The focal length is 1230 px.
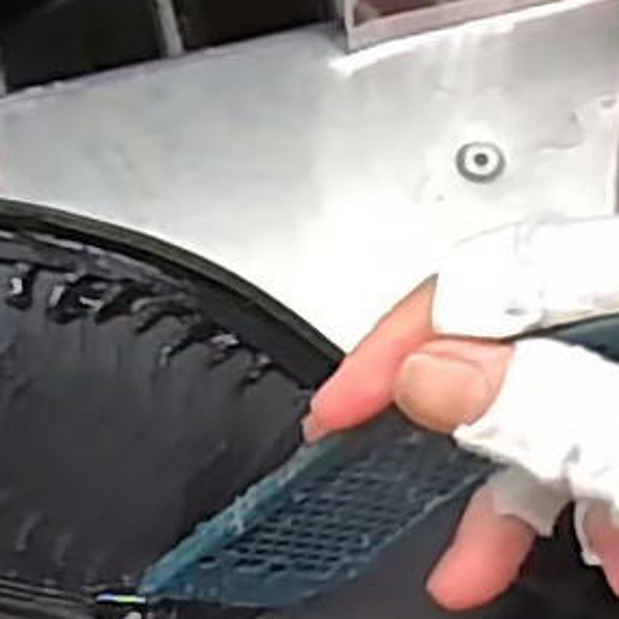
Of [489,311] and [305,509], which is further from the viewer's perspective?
[305,509]

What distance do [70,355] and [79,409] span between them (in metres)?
0.012

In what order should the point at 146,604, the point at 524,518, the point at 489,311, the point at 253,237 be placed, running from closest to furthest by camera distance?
1. the point at 489,311
2. the point at 524,518
3. the point at 146,604
4. the point at 253,237

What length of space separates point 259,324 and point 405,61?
16.4 cm

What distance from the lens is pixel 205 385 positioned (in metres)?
0.276

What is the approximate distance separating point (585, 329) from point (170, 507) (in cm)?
10.7

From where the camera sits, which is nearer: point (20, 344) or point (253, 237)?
point (20, 344)

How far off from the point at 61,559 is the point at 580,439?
0.123 m

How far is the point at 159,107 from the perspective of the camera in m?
0.402

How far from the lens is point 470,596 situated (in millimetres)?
238

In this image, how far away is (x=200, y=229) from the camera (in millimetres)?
383

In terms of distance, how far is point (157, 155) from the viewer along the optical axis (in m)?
0.396

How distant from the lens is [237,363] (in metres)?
0.278

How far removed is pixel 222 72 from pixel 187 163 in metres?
0.034

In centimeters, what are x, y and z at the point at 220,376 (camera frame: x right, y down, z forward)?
(-2.0, 1.5, 27.6)

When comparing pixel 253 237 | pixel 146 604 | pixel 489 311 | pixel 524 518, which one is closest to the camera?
pixel 489 311

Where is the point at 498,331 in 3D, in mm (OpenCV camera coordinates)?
(32, 4, 210)

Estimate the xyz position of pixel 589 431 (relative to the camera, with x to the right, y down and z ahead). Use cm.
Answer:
(4.5, 2.0, 20.4)

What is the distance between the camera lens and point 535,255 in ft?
0.688

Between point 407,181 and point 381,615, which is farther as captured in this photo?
point 407,181

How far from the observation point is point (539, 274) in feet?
0.684

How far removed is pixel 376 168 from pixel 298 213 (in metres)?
0.030

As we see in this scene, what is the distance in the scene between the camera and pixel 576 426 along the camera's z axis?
0.205 m
